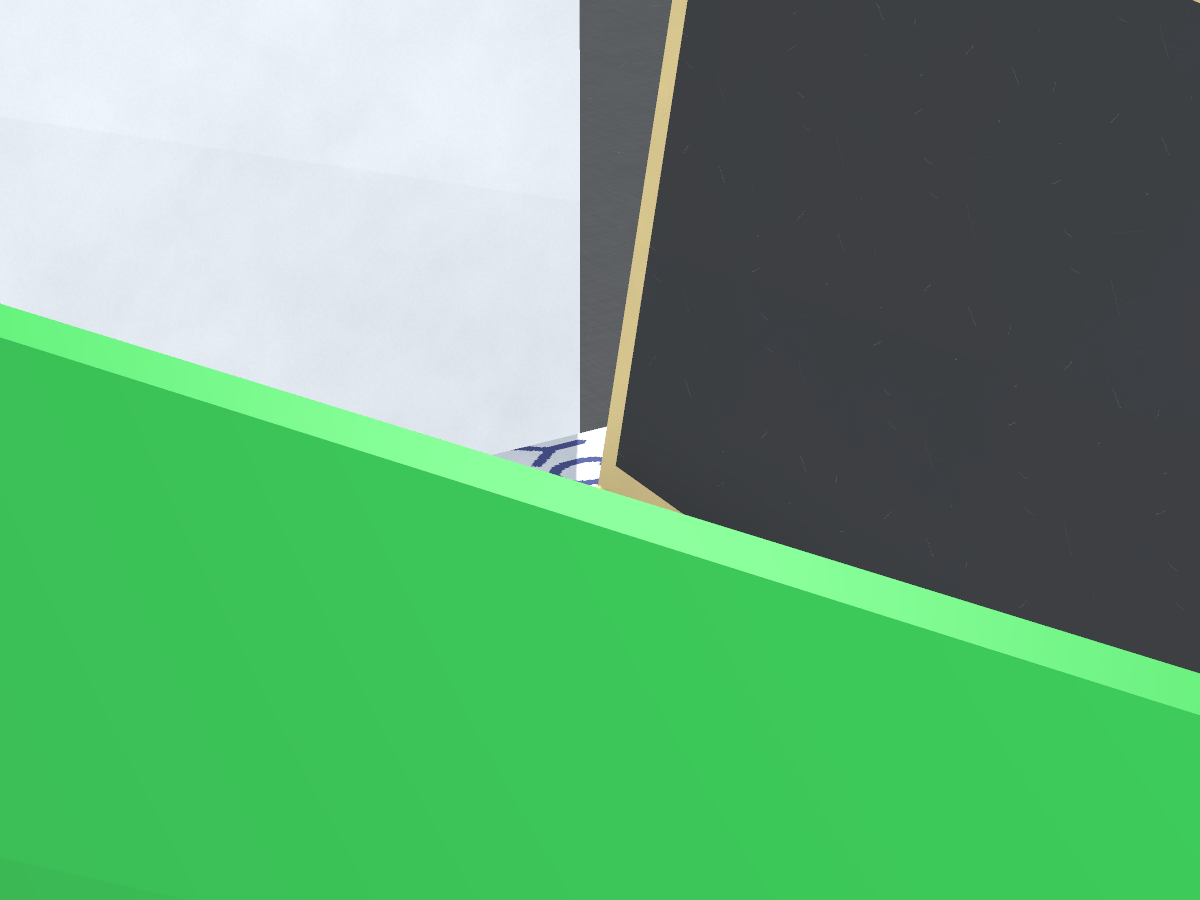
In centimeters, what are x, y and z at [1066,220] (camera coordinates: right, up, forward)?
(11.5, 5.7, 99.8)

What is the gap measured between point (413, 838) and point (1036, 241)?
351 mm

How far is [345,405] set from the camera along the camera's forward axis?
1269mm

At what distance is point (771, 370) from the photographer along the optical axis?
3.669ft

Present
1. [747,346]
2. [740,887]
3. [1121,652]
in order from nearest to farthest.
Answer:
[1121,652]
[740,887]
[747,346]

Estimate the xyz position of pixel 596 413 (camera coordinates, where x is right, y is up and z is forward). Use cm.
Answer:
(-0.3, 3.4, 373.1)

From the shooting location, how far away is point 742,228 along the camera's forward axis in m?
1.129

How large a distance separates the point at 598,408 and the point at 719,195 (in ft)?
8.543

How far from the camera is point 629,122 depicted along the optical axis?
452.5 centimetres

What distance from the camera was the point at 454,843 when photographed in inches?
27.79

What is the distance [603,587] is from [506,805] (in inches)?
2.03

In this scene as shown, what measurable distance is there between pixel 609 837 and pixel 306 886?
0.077 metres

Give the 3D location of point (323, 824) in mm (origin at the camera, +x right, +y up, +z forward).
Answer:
(-50, -67, 726)

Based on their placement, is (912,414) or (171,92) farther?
(171,92)

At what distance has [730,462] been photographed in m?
1.139

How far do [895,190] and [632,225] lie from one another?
3.150m

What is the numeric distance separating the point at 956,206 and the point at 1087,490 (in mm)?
90

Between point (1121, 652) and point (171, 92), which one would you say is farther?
point (171, 92)

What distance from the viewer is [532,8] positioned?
4.127 feet

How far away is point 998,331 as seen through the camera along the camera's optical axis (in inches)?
40.34

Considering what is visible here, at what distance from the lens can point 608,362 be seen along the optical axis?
3.850 meters

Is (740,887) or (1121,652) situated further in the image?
(740,887)

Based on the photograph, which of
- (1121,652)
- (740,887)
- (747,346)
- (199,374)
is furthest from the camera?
(747,346)
